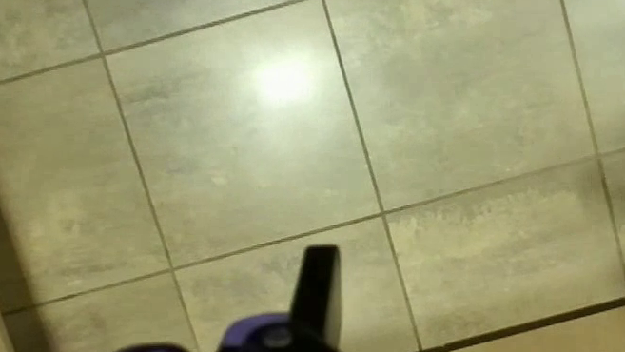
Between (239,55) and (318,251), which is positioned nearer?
(318,251)

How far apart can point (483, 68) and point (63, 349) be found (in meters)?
0.82

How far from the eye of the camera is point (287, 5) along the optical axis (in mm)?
1091

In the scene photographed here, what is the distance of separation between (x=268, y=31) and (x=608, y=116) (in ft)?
1.79

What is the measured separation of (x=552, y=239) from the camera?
1082mm

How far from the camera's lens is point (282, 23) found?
1.09m

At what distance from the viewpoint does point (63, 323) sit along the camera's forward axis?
46.81 inches

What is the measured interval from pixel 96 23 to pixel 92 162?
0.21 m

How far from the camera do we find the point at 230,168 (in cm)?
112.8

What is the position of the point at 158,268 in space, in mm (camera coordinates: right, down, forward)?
(-245, 150, 1160)

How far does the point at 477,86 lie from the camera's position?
3.508 ft

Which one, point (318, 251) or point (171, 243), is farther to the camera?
point (171, 243)

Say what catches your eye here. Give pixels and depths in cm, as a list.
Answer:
- tiled floor (471, 83): 107.0 cm

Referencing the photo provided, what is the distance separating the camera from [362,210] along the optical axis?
111.1 cm

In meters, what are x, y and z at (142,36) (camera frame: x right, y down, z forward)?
(-0.258, -0.214, 1.123)

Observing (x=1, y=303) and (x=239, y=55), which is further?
(x=1, y=303)

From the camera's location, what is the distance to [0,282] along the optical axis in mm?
1193

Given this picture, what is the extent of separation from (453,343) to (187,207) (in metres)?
0.48
